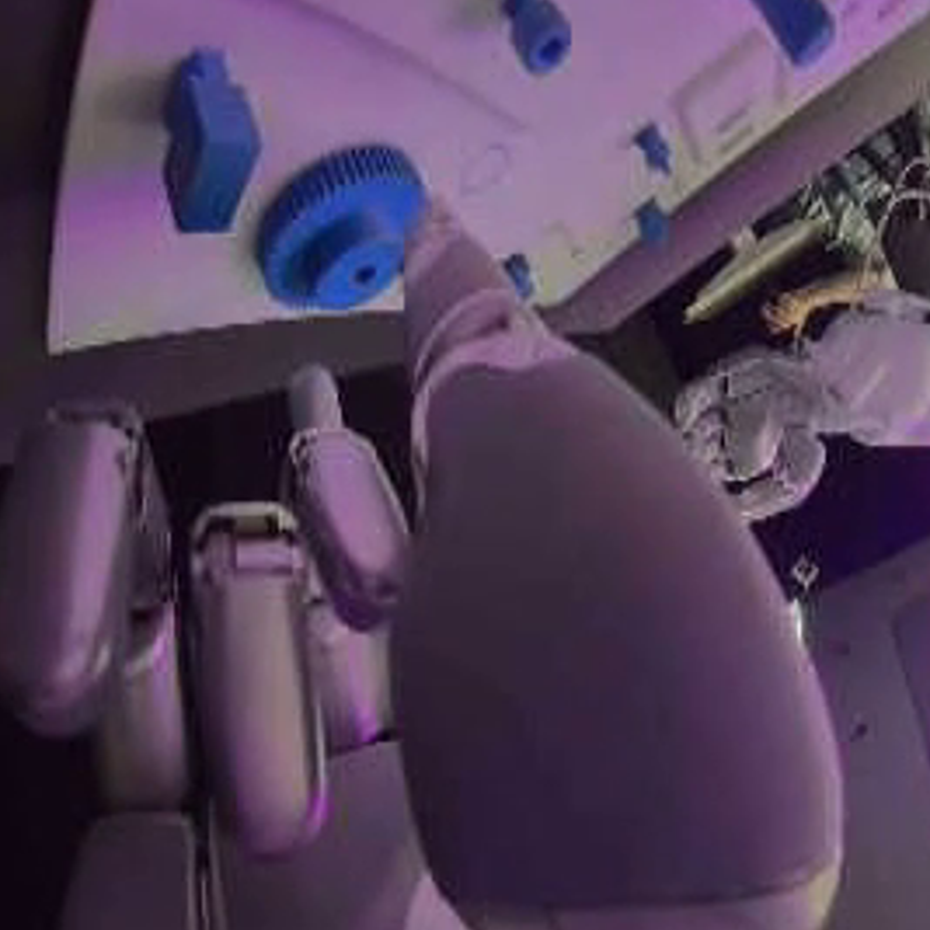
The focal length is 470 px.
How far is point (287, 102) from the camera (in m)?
0.100
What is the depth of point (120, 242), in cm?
10.4
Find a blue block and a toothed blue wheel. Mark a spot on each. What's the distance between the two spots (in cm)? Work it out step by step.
Blue block: at (214, 151), depth ≈ 7.1 cm
Toothed blue wheel: at (336, 238), depth ≈ 13.2 cm
Offset across the image ≈ 1.2 cm
Depth offset = 13.2 − 7.1 = 6.1 cm
Distance = √(offset across the image² + depth offset²) = √(1.2² + 6.1²) = 6.2 cm
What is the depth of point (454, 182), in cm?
17.3
